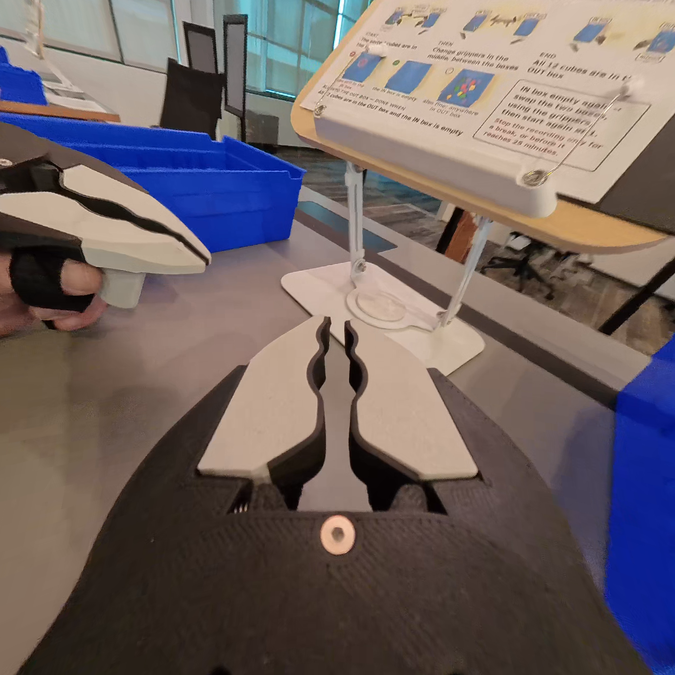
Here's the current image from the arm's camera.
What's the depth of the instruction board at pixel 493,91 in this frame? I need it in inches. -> About 8.3 in
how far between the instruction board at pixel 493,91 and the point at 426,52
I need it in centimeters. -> About 8.4 cm
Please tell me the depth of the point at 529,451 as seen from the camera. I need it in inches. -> About 9.2 in
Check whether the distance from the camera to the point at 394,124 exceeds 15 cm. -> Yep
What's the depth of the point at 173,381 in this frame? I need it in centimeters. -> About 21.9 cm
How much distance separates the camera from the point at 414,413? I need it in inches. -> About 3.1 in
